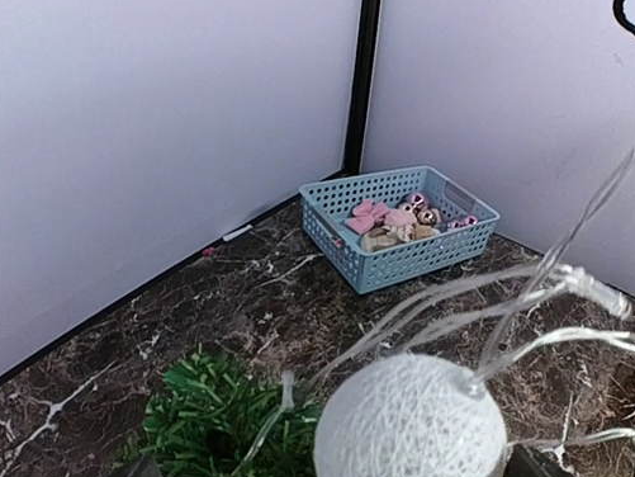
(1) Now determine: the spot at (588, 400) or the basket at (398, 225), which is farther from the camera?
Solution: The basket at (398, 225)
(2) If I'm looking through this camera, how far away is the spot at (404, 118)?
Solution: About 36.3 inches
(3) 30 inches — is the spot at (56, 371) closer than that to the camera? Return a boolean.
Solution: True
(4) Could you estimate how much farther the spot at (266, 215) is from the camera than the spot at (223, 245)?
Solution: About 4.3 inches
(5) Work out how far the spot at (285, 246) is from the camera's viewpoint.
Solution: About 28.6 inches
